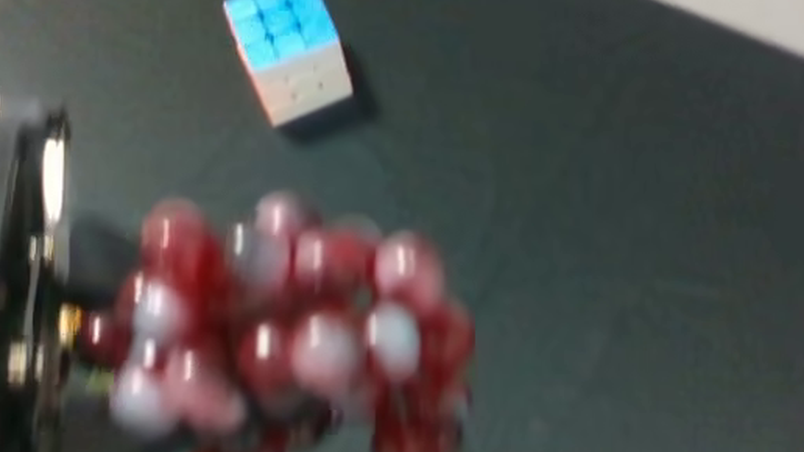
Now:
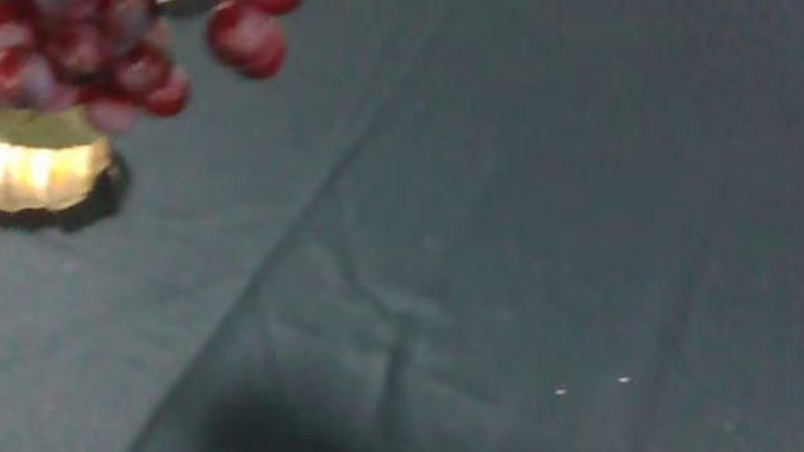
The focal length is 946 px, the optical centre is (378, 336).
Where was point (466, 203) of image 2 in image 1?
[578, 384]
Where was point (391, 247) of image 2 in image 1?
[505, 430]
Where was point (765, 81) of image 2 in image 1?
out of view
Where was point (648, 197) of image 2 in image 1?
[758, 390]
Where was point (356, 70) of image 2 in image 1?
[478, 216]
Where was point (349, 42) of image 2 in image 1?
[473, 180]
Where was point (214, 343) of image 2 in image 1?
out of view
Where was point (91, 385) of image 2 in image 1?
out of view
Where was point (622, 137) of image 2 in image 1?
[738, 316]
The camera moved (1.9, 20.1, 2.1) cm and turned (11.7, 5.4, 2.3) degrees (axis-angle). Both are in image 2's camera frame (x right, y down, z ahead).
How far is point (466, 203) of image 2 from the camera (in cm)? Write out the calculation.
In image 1: (578, 384)
Lens distortion: small
Corrected for the turn = (578, 384) rotated by (-11.7, -5.4, -2.3) degrees = (497, 574)
Parallax in y = 574 − 203 = 371 px
Pixels from centre = 574 − 336 = 238 px
Depth = (focal length × move down − pixels from centre × move ahead) ÷ parallax = (946 × 20.1 − 238 × 2.1) ÷ 371 = (19014.6 − 499.8) ÷ 371 = 18514.8 ÷ 371 = 49.9 cm
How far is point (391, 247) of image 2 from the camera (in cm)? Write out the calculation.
In image 1: (505, 430)
Lens distortion: small
Corrected for the turn = (505, 430) rotated by (-11.7, -5.4, -2.3) degrees = (426, 627)
Parallax in y = 627 − 247 = 380 px
Pixels from centre = 627 − 336 = 291 px
Depth = (focal length × move down − pixels from centre × move ahead) ÷ parallax = (946 × 20.1 − 291 × 2.1) ÷ 380 = (19014.6 − 611.1) ÷ 380 = 18403.5 ÷ 380 = 48.4 cm
